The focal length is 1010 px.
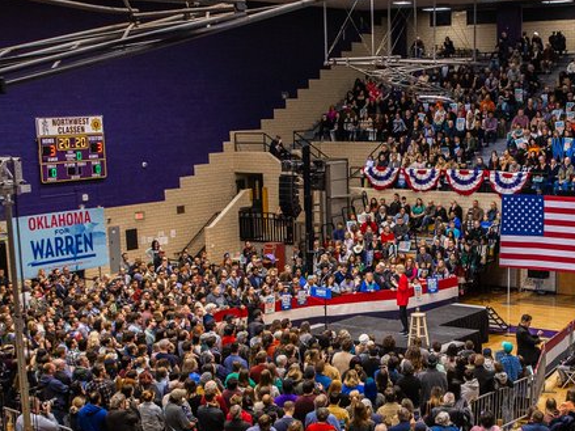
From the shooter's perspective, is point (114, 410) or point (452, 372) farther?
point (452, 372)

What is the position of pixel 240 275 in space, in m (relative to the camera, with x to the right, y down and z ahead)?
(-1.03, 1.38, 23.01)

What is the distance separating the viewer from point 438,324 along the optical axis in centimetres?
1998

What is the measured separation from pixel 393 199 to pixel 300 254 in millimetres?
3002

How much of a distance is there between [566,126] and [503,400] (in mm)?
13741

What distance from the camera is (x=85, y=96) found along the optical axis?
2758cm

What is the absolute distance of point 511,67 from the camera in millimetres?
30984

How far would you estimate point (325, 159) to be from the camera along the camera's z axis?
30177 mm

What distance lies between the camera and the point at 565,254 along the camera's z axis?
952 inches

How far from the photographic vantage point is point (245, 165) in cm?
3110

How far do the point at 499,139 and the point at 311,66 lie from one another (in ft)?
24.0

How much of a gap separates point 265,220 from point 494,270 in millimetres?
7333

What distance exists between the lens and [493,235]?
84.6ft

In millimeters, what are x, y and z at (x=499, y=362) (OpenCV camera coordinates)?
(3249, 2238, 15145)

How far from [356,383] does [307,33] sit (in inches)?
862

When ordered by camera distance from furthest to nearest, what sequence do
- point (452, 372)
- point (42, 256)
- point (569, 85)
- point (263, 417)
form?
point (569, 85)
point (42, 256)
point (452, 372)
point (263, 417)

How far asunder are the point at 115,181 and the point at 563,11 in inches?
577

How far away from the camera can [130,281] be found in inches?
854

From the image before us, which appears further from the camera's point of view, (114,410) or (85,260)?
(85,260)

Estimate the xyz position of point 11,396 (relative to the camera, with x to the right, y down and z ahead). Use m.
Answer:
(-3.87, 2.57, 14.60)

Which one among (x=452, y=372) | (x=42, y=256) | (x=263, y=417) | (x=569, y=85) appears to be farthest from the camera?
(x=569, y=85)

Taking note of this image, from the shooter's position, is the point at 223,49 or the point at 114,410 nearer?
the point at 114,410

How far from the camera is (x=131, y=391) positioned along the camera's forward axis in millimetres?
12578
